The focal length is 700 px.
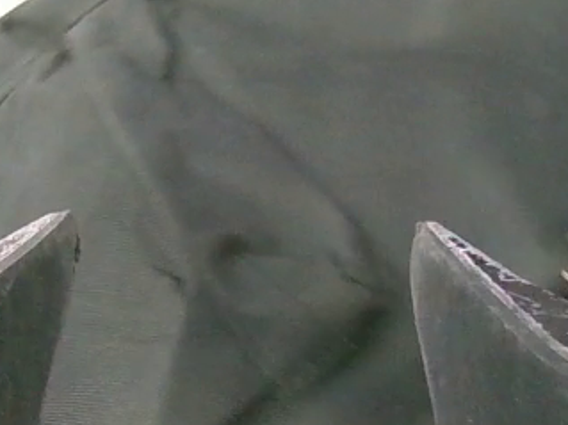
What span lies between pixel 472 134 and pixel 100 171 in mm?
170

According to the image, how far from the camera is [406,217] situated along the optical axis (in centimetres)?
31.3

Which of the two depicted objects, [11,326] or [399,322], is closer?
[11,326]

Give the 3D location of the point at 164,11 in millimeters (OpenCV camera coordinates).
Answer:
(-61, -103, 348)

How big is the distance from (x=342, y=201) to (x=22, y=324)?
216 mm

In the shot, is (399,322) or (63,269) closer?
(63,269)

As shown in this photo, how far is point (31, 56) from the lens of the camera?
347mm

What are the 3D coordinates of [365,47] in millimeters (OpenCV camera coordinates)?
(39, -79, 327)

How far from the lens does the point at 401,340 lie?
11.47 inches

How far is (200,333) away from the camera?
0.299 m

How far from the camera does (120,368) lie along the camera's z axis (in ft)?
0.993

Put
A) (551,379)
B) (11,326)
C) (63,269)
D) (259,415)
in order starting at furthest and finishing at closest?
1. (259,415)
2. (63,269)
3. (11,326)
4. (551,379)

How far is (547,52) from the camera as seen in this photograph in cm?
31.6

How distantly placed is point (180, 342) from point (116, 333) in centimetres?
2.9

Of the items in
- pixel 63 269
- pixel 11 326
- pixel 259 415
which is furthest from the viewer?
pixel 259 415

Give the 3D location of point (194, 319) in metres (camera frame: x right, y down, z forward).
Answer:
(-0.038, 0.045, 0.300)

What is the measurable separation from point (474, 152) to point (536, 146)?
2.7cm

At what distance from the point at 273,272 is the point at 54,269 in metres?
0.172

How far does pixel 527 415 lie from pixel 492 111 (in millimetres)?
248

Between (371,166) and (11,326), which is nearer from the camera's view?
(11,326)

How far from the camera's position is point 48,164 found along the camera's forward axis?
0.327 m

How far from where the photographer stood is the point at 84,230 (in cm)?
31.1

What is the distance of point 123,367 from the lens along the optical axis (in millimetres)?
303
